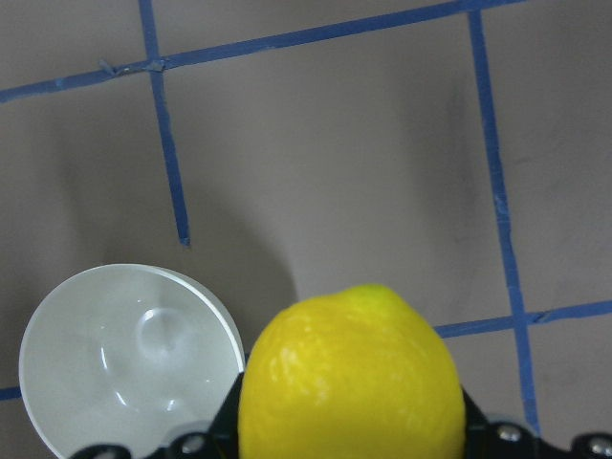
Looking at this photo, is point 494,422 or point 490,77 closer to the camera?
point 494,422

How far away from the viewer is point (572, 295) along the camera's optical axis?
33.6cm

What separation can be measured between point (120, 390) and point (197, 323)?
0.080 m

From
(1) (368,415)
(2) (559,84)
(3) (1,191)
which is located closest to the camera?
(1) (368,415)

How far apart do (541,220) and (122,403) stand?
1.149 ft

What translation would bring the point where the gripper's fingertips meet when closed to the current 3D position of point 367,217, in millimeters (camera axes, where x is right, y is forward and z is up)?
(34, 180, 67)

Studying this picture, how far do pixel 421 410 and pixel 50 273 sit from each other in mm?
346

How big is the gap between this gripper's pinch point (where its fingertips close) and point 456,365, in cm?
21.7

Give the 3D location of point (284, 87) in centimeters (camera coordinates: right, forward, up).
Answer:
(-1.8, 33.6, 10.7)

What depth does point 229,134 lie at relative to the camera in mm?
341

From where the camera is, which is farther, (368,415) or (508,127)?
(508,127)

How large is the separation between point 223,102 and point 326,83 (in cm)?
8.0

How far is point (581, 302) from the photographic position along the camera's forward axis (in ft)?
1.101

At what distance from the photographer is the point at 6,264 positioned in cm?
36.0

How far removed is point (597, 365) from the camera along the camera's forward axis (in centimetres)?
33.9

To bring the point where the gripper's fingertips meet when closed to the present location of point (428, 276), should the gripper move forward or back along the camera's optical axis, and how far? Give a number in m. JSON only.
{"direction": "forward", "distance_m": 0.181}

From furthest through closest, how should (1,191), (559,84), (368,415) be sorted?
1. (1,191)
2. (559,84)
3. (368,415)

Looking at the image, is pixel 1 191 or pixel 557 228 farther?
pixel 1 191

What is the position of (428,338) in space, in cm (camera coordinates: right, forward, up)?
(3.3, 12.0, -3.0)

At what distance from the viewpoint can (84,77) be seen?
1.127 feet

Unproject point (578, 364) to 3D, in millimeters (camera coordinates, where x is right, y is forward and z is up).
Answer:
(207, 339, -104)

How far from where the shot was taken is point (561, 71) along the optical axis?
32.4 cm

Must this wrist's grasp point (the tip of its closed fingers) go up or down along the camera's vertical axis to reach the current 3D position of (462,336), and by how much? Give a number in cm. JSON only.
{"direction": "down", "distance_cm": 2.5}

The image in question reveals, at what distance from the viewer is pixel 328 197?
1.117 feet

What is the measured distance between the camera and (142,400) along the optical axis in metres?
0.355

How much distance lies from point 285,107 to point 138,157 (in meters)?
0.121

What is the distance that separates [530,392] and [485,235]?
12.7cm
